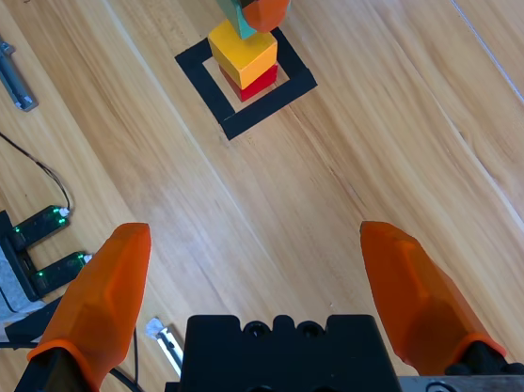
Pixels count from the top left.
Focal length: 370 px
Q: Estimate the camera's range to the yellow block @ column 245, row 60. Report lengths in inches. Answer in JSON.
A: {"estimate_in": 11.1}
